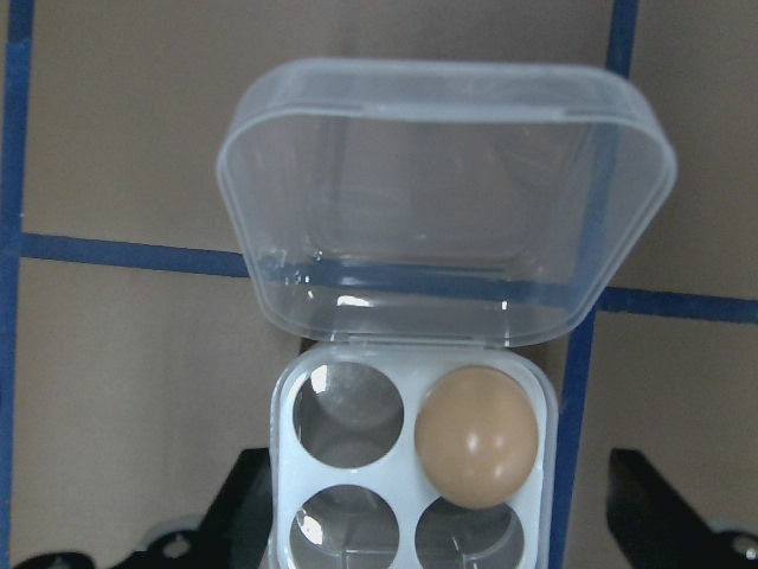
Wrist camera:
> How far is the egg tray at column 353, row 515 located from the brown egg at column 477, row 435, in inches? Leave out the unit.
2.9
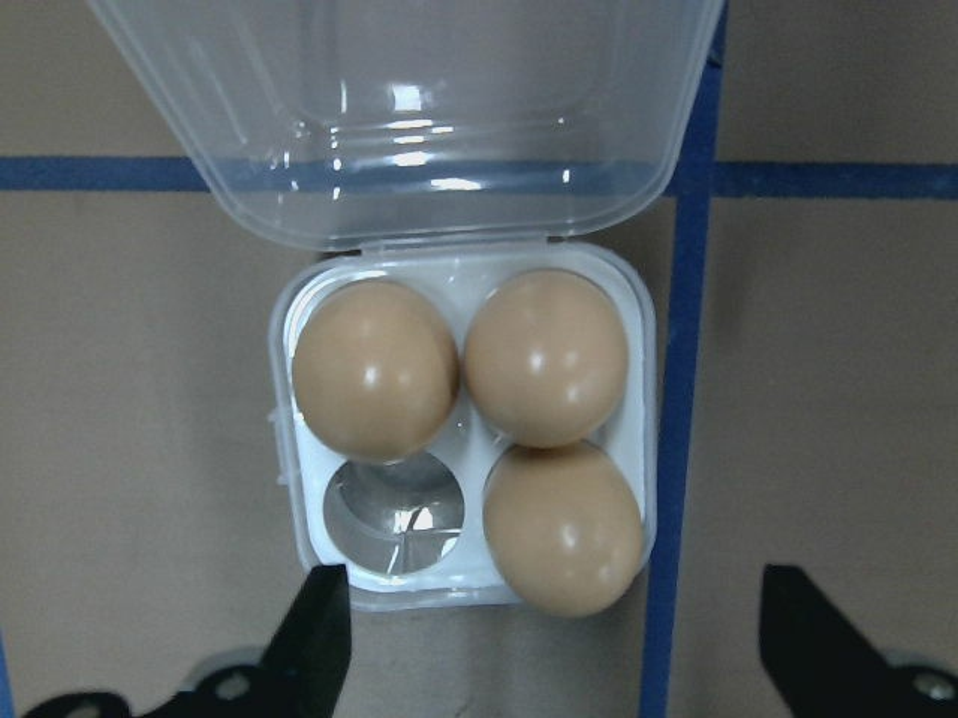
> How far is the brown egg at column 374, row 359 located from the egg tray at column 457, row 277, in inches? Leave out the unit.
1.3
